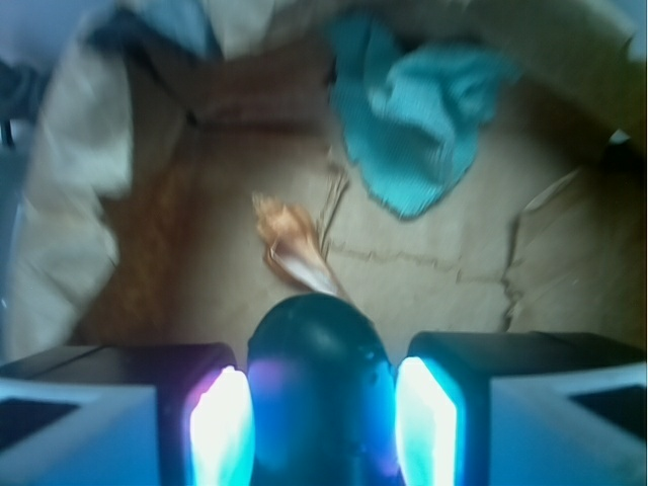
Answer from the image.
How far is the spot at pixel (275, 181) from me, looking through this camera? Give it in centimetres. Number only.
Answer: 19.8
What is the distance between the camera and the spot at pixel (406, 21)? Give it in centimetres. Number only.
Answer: 14.1
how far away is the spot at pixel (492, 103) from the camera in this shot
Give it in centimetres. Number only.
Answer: 16.4
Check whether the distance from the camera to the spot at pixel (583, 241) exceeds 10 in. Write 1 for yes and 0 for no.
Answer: 0
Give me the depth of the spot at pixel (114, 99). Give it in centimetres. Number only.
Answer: 9.2
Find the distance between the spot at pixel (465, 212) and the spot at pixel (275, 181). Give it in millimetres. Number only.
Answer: 109
